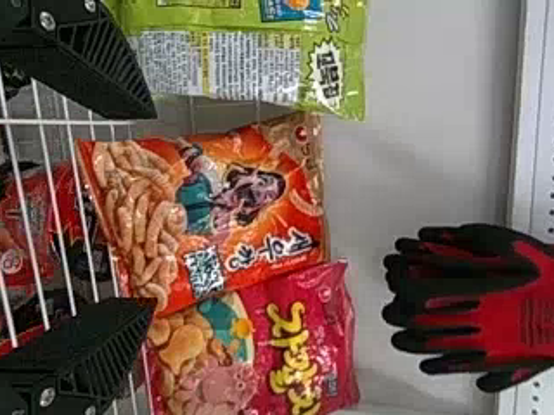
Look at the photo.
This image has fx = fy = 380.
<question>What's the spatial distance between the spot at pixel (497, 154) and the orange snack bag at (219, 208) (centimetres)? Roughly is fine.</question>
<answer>around 27 cm</answer>
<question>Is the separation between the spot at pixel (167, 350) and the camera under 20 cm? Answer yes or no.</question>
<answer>no</answer>
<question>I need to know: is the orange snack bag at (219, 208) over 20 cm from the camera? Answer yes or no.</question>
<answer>yes</answer>
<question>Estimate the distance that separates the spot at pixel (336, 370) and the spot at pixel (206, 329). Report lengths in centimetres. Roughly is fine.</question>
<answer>around 15 cm</answer>
